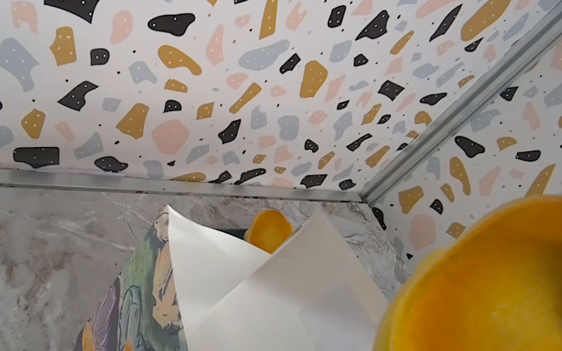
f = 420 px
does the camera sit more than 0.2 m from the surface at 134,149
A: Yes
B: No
A
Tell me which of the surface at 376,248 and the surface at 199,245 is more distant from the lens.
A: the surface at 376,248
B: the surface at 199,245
A
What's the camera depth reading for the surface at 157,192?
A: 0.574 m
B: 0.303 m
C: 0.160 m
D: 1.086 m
A
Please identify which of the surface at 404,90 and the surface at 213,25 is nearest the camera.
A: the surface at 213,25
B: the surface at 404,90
A
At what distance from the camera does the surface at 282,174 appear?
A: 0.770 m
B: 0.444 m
A
